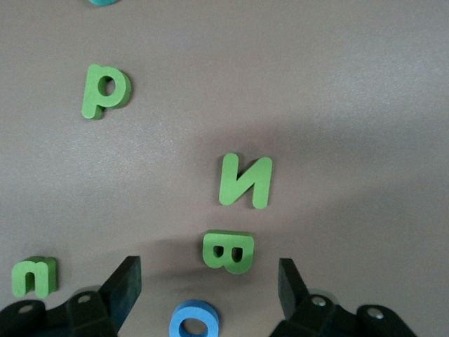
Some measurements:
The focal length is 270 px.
The small green letter at (x=34, y=276) - right of the hand or not? Format: JSON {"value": false}
